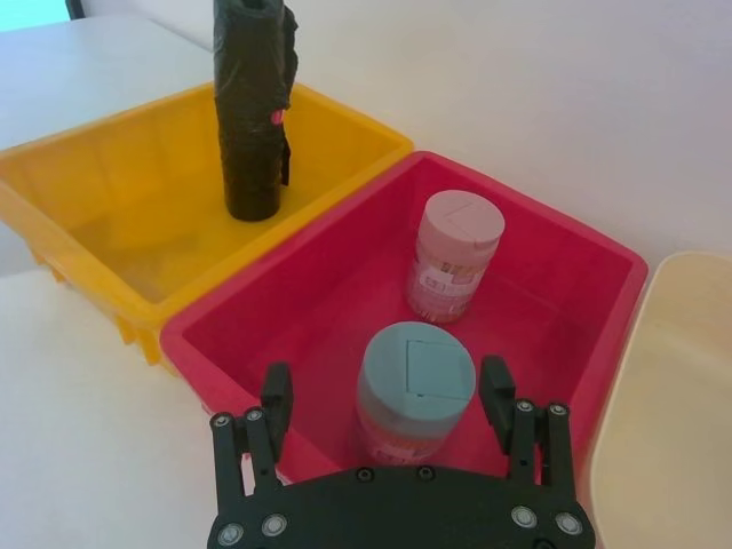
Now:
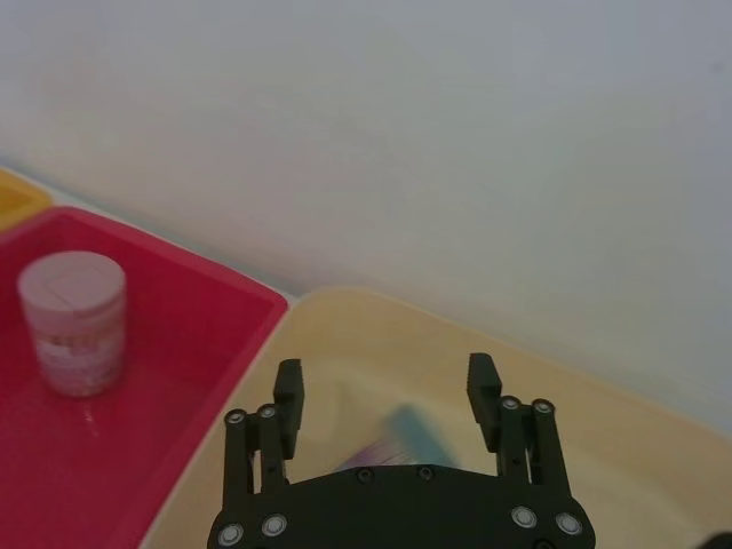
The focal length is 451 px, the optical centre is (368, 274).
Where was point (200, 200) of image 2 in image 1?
[520, 155]
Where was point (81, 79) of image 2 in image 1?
[431, 36]
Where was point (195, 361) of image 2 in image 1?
[524, 309]
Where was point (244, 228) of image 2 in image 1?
[561, 185]
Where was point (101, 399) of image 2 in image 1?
[451, 328]
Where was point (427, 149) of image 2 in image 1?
out of view
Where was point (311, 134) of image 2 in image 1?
[684, 84]
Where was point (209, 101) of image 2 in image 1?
[565, 51]
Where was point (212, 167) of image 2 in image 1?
[544, 121]
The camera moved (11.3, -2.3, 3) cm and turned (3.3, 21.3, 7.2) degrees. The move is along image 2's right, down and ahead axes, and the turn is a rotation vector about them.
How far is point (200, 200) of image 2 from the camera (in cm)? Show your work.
Same point in image 1: (520, 155)
Lens distortion: small
Corrected for the turn = (520, 155) rotated by (-3.3, -21.3, -7.2) degrees = (333, 181)
Parallax in x = 333 - 200 = 133 px
Pixels from centre = 333 - 368 = -35 px
Depth = (focal length · move right - pixels from centre · move ahead) / parallax = (451 · 11.3 - (-35) · 3) / 133 = (5096.3 - (-105)) / 133 = 5201.3 / 133 = 39.1 cm
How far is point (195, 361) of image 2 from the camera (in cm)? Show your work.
Same point in image 1: (524, 309)
Lens distortion: small
Corrected for the turn = (524, 309) rotated by (-3.3, -21.3, -7.2) degrees = (356, 324)
Parallax in x = 356 - 195 = 161 px
Pixels from centre = 356 - 368 = -12 px
Depth = (focal length · move right - pixels from centre · move ahead) / parallax = (451 · 11.3 - (-12) · 3) / 161 = (5096.3 - (-36)) / 161 = 5132.3 / 161 = 31.9 cm
